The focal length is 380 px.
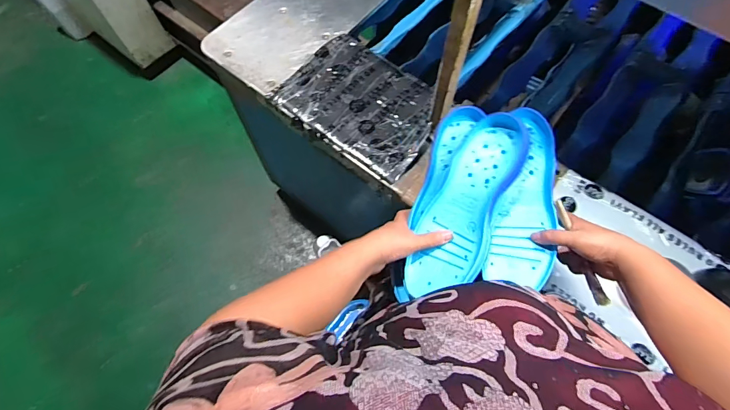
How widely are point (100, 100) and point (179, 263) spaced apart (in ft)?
2.94

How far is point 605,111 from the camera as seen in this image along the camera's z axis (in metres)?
0.85

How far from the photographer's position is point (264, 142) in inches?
49.00

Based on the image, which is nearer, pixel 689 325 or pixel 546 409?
pixel 546 409

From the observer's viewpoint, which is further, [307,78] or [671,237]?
[307,78]

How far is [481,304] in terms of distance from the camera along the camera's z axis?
0.29 meters

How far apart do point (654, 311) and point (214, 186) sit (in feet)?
4.78

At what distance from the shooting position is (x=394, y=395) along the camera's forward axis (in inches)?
7.90

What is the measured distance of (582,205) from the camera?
67.7cm

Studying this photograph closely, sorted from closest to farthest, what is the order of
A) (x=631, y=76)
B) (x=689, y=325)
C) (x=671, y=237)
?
(x=689, y=325) < (x=671, y=237) < (x=631, y=76)

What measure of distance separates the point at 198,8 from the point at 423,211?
49.45 inches

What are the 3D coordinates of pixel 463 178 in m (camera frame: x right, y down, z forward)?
(0.142, -0.038, 0.556)

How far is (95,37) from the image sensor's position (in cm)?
173.8

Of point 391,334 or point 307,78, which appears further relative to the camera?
point 307,78

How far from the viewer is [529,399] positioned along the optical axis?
224mm

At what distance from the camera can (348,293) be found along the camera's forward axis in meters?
0.47

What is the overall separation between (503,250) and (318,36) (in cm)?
61.7

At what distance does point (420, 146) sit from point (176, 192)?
3.896 ft

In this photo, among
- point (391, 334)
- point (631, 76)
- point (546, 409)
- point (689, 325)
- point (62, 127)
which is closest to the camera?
point (546, 409)

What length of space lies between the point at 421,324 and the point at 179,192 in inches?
58.44

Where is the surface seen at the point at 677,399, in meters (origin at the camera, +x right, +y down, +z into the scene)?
(0.207, 0.129, 0.254)

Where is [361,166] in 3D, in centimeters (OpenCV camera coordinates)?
(-0.7, -7.4, 72.4)

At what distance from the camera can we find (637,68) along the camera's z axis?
0.88 metres
